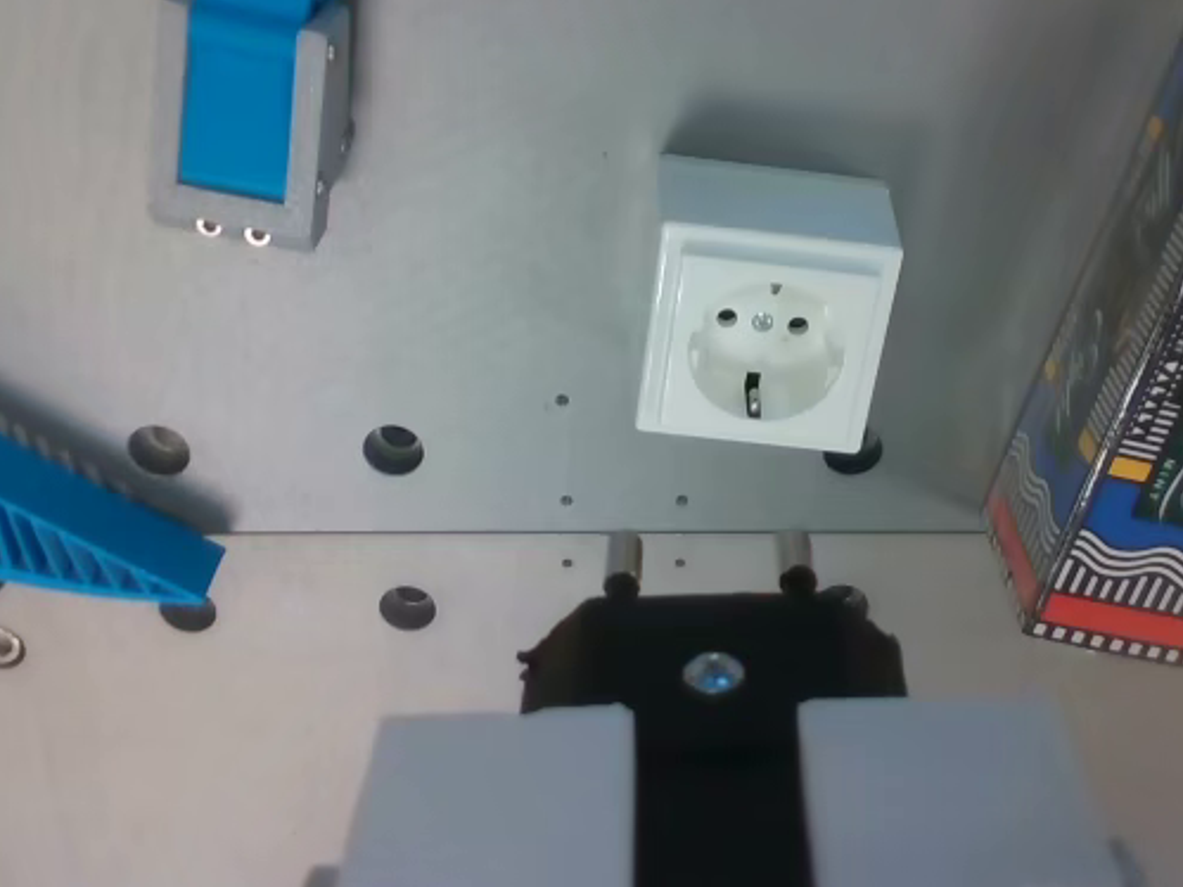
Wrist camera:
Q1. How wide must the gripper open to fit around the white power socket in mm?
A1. roughly 60 mm

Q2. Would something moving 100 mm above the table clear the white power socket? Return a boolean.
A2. true

